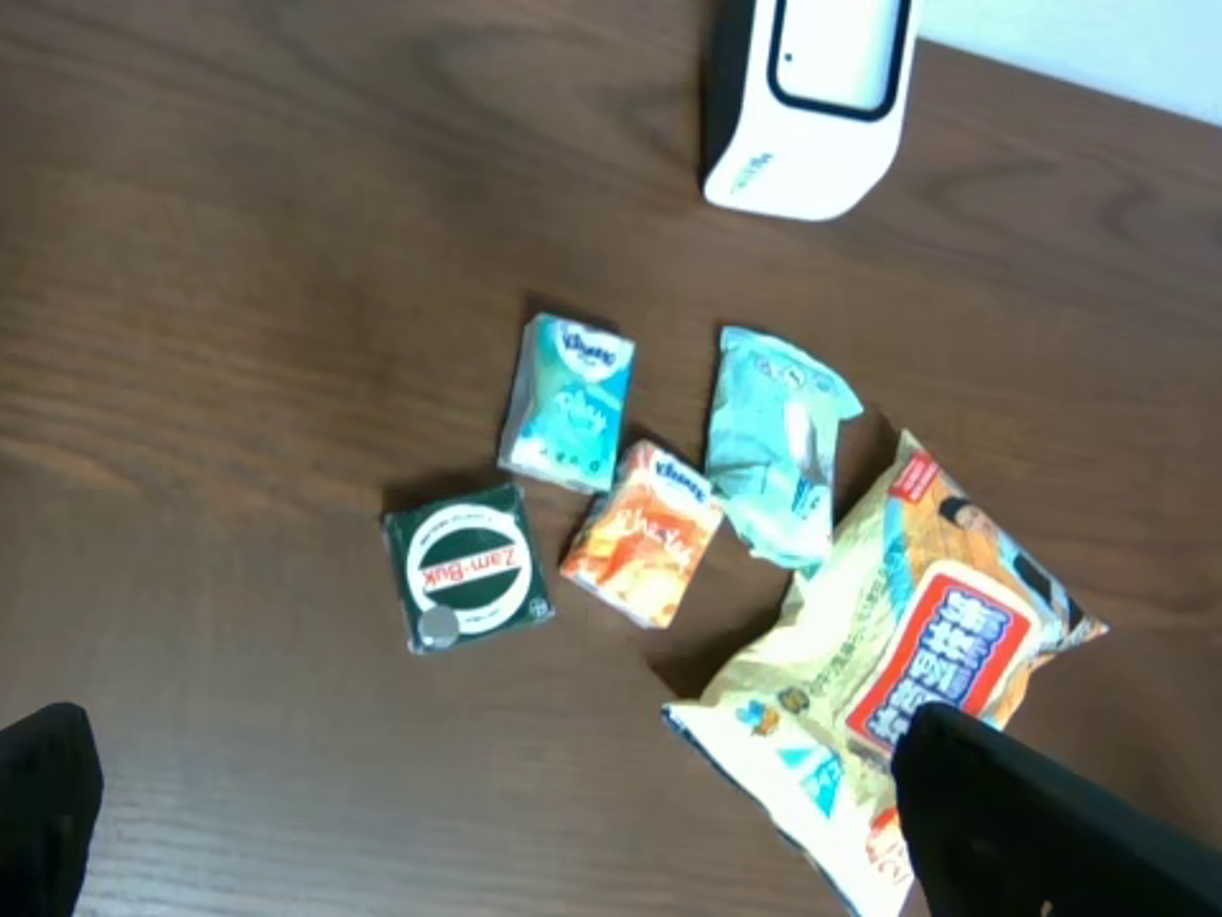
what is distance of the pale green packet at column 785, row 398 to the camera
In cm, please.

about 40.6 cm

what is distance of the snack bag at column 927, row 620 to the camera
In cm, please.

about 36.6 cm

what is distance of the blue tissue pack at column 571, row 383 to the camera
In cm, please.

about 38.0 cm

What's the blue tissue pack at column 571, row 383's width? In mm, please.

about 52 mm

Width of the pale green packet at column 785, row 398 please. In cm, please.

about 6.3 cm

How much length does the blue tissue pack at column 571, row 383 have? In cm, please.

about 7.6 cm

